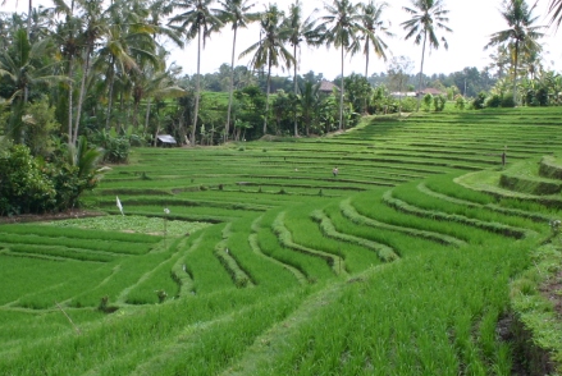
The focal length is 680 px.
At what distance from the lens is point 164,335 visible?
6.31m

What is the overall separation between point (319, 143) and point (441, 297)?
32.0 meters

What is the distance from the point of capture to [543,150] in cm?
3040

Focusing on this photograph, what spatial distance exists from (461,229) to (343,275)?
321 cm

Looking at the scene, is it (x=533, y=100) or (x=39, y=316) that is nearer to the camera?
(x=39, y=316)

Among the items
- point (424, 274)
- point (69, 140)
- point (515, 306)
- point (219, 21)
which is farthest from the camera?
point (219, 21)

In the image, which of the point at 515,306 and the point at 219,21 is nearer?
the point at 515,306

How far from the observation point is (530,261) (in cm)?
696

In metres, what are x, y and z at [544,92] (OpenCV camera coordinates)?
(17.42, -6.42, 49.36)

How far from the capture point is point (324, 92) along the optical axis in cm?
5085

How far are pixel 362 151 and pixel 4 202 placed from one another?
59.0 feet

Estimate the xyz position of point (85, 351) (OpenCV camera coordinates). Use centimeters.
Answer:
(-177, 147, 598)

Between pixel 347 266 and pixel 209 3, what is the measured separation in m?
29.1

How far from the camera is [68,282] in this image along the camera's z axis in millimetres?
12784

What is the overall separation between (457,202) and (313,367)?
10.4 meters

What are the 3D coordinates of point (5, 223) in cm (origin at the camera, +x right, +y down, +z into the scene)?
(-857, 110, 2034)

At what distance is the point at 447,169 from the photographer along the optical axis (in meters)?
28.3

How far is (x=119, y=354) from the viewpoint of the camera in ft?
18.7

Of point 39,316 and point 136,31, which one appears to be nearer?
point 39,316

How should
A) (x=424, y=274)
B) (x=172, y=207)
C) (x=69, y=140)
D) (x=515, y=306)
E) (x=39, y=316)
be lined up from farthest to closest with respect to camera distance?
(x=69, y=140) > (x=172, y=207) > (x=39, y=316) > (x=424, y=274) > (x=515, y=306)

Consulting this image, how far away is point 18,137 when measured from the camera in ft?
78.2

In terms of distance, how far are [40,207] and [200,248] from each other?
9.52 meters

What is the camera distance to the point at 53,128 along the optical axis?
2443cm
